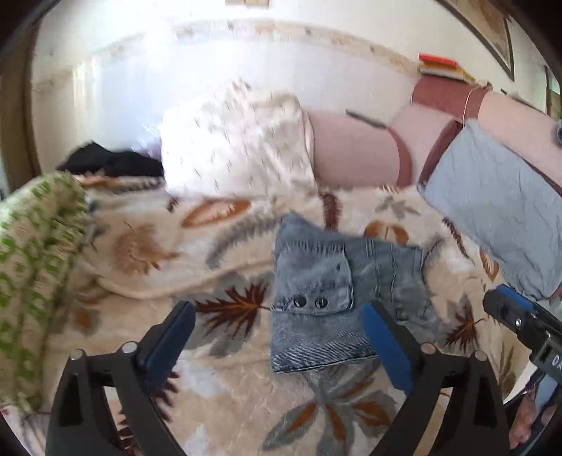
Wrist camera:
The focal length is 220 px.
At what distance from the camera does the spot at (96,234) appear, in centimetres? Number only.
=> 34.6
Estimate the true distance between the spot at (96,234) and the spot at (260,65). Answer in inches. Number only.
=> 30.4
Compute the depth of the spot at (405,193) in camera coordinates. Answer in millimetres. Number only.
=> 639
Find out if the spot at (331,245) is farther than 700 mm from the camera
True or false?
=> false
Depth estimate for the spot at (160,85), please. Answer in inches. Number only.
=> 22.5
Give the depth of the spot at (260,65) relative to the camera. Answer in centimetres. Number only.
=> 61.1
